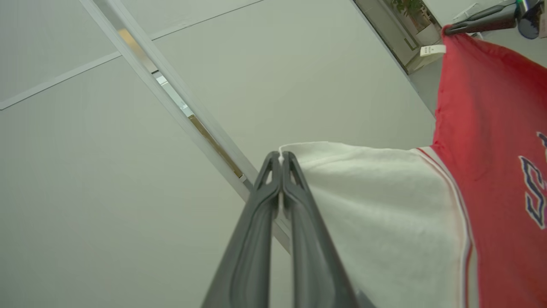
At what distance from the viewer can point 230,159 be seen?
64.0cm

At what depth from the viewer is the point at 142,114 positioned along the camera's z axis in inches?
23.23

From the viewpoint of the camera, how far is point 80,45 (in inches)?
20.56

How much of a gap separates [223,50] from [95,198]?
0.573 metres

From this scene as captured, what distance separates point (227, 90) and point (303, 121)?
11.21 inches

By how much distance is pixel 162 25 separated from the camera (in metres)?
0.656

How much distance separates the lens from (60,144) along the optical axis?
50.0 centimetres

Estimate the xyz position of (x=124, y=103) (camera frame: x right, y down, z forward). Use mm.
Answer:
(-418, -122, 581)

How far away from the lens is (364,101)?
35.64 inches

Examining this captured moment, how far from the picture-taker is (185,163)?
595 mm

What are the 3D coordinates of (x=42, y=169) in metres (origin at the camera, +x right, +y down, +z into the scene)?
(-0.552, 0.054, 0.472)

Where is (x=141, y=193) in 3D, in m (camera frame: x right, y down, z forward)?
(-0.341, 0.122, 0.536)

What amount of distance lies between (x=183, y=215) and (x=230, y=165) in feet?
0.622

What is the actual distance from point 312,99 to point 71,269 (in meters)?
0.839

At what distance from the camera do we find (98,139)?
53.4cm

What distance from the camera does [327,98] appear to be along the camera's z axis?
829 mm

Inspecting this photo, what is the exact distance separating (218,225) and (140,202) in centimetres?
20.9

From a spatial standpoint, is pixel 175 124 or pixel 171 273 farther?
pixel 175 124

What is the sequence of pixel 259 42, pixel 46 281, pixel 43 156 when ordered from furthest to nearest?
pixel 259 42 → pixel 43 156 → pixel 46 281

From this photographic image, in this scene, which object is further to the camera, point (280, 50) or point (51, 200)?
point (280, 50)

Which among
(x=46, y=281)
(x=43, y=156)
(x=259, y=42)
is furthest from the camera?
(x=259, y=42)

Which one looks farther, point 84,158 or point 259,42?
point 259,42

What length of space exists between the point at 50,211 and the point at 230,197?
1.377ft
